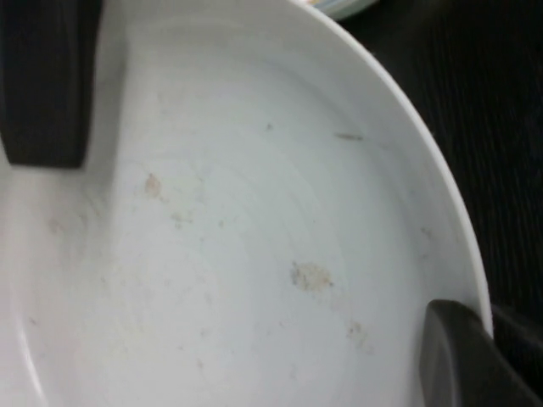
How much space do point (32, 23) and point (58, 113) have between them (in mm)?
24

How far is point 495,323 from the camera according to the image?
100 mm

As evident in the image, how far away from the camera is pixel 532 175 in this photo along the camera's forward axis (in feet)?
1.194

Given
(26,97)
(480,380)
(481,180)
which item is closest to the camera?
(480,380)

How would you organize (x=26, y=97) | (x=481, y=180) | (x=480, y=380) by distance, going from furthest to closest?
(x=481, y=180) → (x=26, y=97) → (x=480, y=380)

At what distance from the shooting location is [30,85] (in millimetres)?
143

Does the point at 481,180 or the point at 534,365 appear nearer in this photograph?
the point at 534,365

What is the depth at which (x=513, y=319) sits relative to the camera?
10.1 cm

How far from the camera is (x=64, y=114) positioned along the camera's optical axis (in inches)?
5.74

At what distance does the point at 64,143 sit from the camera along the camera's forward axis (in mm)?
148

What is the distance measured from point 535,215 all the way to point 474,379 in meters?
0.306

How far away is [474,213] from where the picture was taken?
14.87 inches

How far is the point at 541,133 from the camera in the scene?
1.236 feet

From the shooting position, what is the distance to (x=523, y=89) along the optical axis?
1.315ft

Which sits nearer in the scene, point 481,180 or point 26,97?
point 26,97

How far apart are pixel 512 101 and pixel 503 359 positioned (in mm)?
369

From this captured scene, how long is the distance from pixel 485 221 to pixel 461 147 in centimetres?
7.4

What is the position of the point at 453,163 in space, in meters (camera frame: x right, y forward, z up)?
(0.148, 0.413, 0.038)

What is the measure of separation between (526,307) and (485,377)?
0.895ft

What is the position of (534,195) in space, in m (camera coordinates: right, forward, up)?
(0.183, 0.355, 0.010)

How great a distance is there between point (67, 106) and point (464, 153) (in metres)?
0.340

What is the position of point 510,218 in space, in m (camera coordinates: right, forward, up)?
(0.167, 0.358, -0.006)
